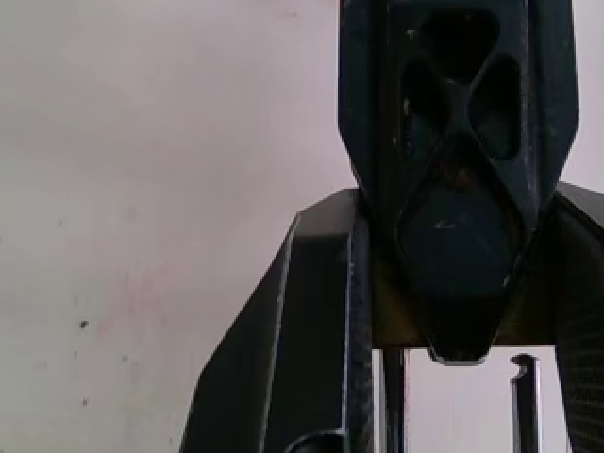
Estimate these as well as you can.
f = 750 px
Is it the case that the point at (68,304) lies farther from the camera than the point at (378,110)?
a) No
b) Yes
b)
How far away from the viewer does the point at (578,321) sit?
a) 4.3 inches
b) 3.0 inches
b)
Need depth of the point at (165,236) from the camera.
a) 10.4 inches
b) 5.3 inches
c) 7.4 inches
c)
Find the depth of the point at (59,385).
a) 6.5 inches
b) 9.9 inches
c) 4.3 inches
a)
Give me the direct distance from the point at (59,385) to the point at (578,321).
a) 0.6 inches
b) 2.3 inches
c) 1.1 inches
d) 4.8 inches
d)
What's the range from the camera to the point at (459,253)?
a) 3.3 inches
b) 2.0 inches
a)
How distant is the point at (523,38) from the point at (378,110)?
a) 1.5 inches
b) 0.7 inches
b)
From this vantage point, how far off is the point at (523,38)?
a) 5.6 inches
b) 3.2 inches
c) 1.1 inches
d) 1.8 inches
b)
